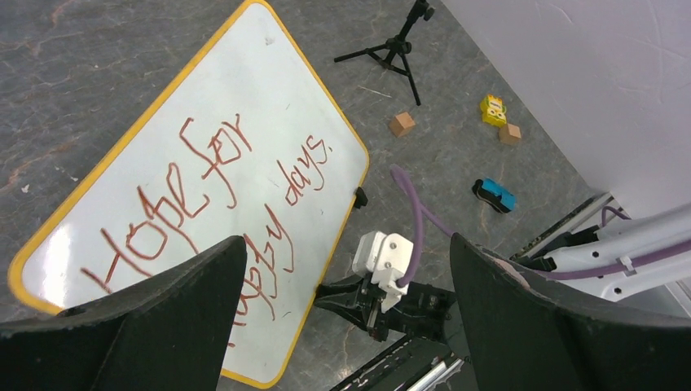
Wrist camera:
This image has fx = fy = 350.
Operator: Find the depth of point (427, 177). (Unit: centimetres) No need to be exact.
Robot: 63 cm.
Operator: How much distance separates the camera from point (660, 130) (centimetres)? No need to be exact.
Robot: 68 cm.
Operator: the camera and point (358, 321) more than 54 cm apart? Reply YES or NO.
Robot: NO.
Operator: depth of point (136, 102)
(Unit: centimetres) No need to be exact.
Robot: 50 cm.
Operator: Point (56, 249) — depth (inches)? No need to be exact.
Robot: 9 in.
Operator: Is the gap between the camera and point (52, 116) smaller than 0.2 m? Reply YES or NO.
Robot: NO.
